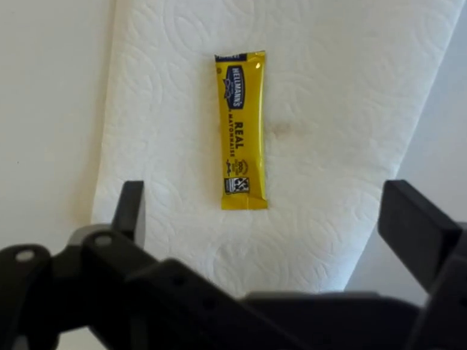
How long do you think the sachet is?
Roughly 9.9 centimeters.

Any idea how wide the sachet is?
About 2.5 centimeters across.

